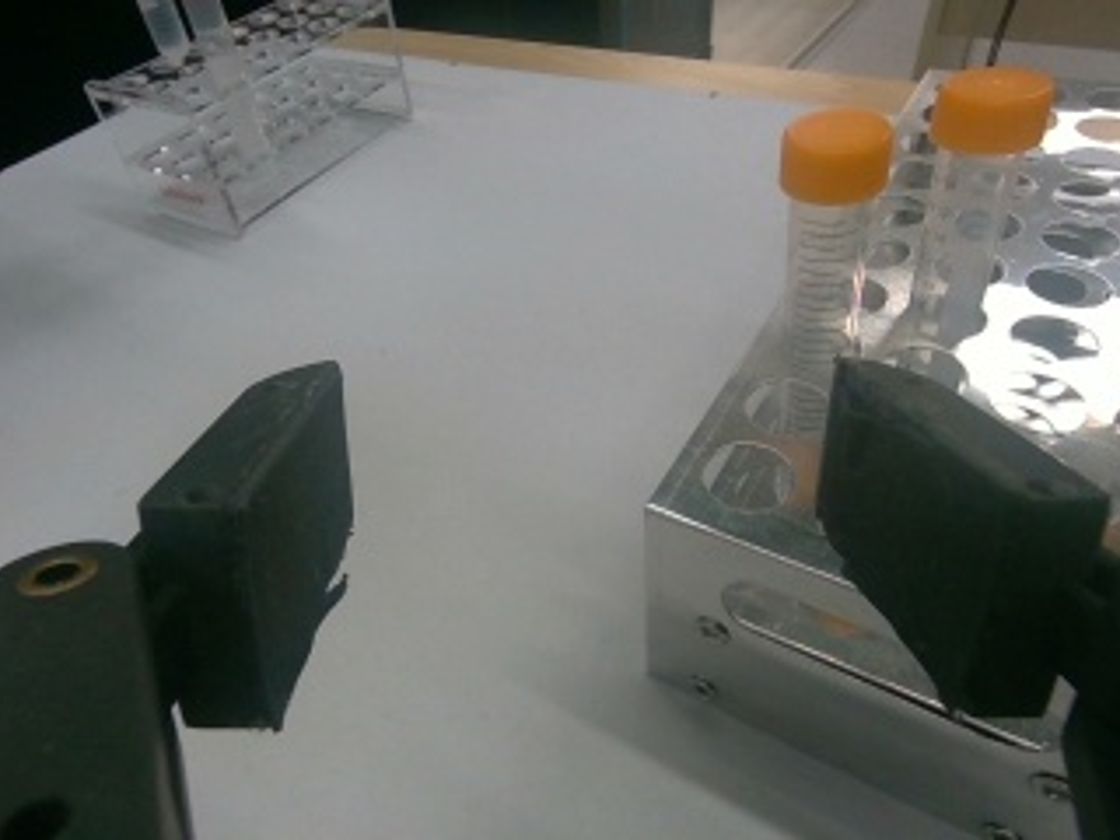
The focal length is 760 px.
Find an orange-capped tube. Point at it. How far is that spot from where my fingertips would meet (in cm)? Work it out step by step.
Where the fingertips would meet: pixel (591, 464), depth ~ 11.2 cm
Orange-capped tube: pixel (838, 141), depth ~ 14.5 cm
Ahead = object depth - fingertip depth = 14.5 - 11.2 = 3.3 cm
Right of the fingertips ~ 5.0 cm
Down from the fingertips ~ -6.0 cm
Total distance = sqrt(ahead**2 + right**2 + down**2) = sqrt(3.3**2 + 5.0**2 + (-6.0)**2) = 8.5 cm
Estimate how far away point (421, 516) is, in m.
0.256
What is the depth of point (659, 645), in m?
0.193
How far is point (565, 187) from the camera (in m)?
0.404
